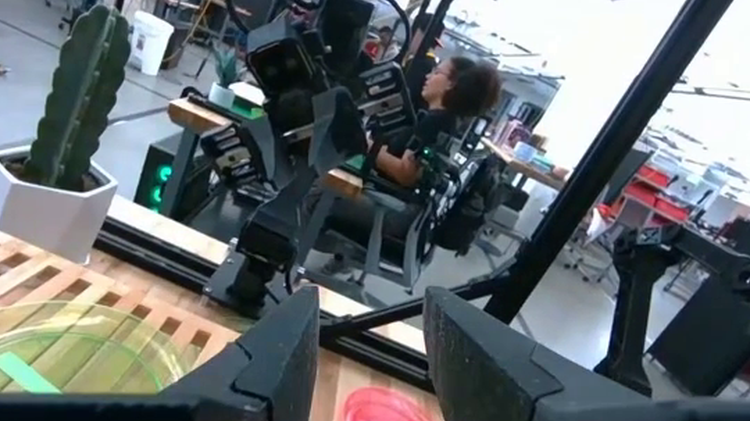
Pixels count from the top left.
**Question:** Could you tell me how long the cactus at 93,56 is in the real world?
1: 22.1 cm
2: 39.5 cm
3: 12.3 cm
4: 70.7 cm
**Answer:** 1

